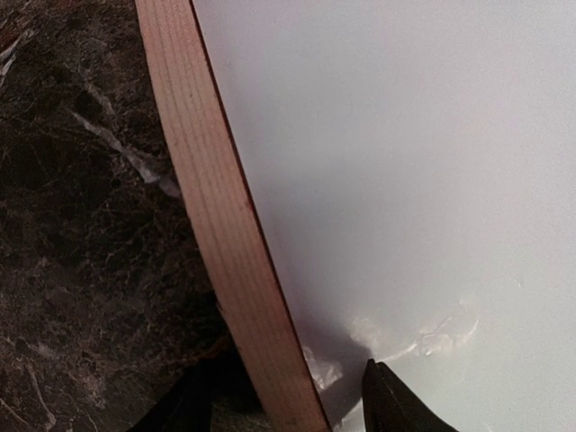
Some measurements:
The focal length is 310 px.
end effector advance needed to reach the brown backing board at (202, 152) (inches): 0.4
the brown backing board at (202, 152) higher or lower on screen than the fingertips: higher
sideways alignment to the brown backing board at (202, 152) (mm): 21 to the left
